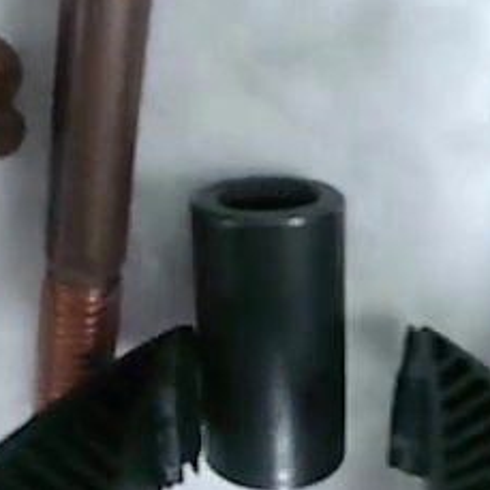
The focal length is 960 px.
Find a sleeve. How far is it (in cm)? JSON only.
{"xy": [270, 334], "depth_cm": 11.4}
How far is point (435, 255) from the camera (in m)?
0.124
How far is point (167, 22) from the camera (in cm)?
11.3
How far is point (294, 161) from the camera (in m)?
0.119
